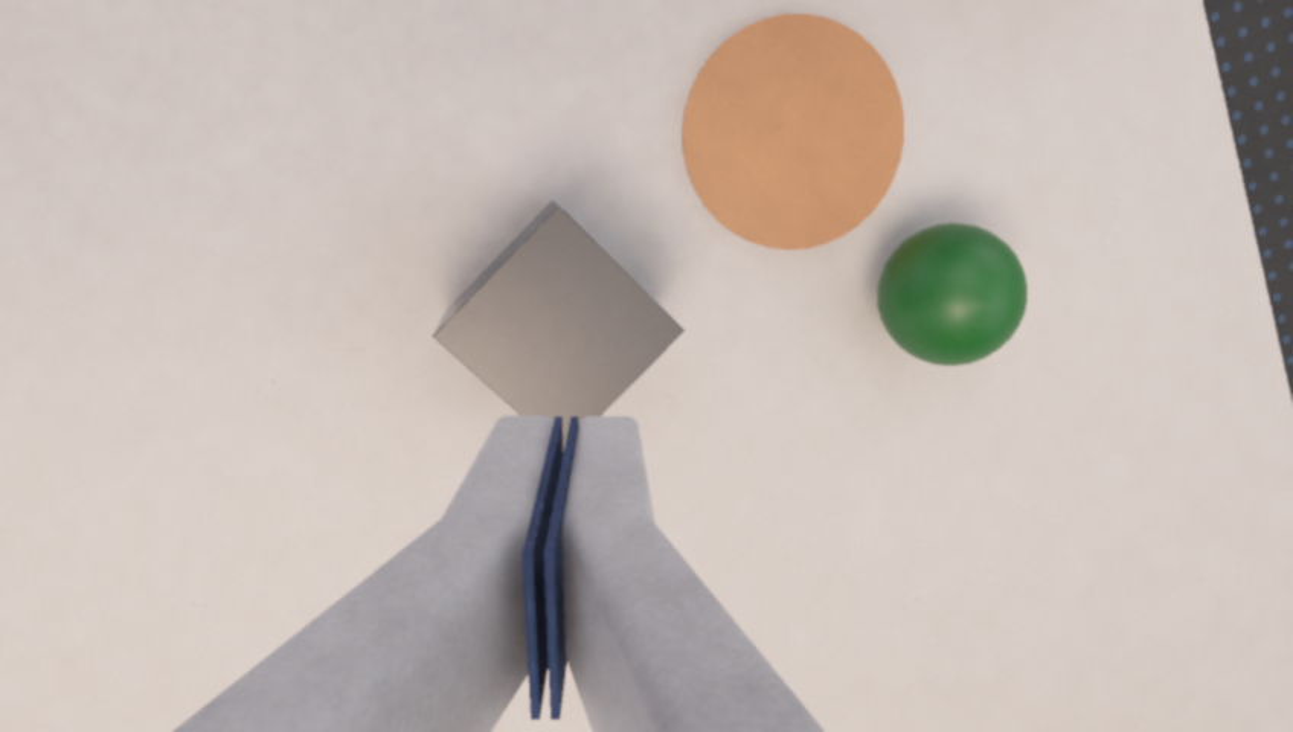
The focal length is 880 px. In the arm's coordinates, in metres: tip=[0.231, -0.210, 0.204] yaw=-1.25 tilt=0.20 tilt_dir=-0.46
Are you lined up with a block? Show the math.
Block: pixel (557, 324)
Spot straight below the gripper: (538, 298)
Error right in the picture ≈ 0.006 m
Error up in the picture ≈ -0.009 m
Picture right, in the arm's axes = (cos(yaw), sin(yaw)) = (cos(-1.25), sin(-1.25)) = (0.315, -0.949)
Picture up, in the arm's axes = (-sin(yaw), cos(yaw)) = (0.949, 0.315)
Move = error right * picture right + error up * picture up = 0.006 * (0.315, -0.949) + (-0.009) * (0.949, 0.315) = (-0.007, -0.009) m
Goal = tip + move = (0.231, -0.210) + (-0.007, -0.009) = (0.224, -0.219) m
Length of the move = sqrt((-0.007)^2 + (-0.009)^2) = 0.011 m
Lined up (within 0.02 m)? 0.011 < 0.02, so yes
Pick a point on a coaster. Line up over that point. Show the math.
Coaster: pixel (793, 131)
Spot straight below the gripper: (538, 298)
Error right in the picture ≈ 0.103 m
Error up in the picture ≈ 0.057 m
Picture right, in the arm's axes = (cos(yaw), sin(yaw)) = (cos(-1.25), sin(-1.25)) = (0.315, -0.949)
Picture up, in the arm's axes = (-sin(yaw), cos(yaw)) = (0.949, 0.315)
Move = error right * picture right + error up * picture up = 0.103 * (0.315, -0.949) + 0.057 * (0.949, 0.315) = (0.087, -0.080) m
Goal = tip + move = (0.231, -0.210) + (0.087, -0.080) = (0.318, -0.290) m
Length of the move = sqrt(0.087^2 + (-0.080)^2) = 0.118 m
Lined up to begin with (within 0.02 m)? 0.118 >= 0.02, so no
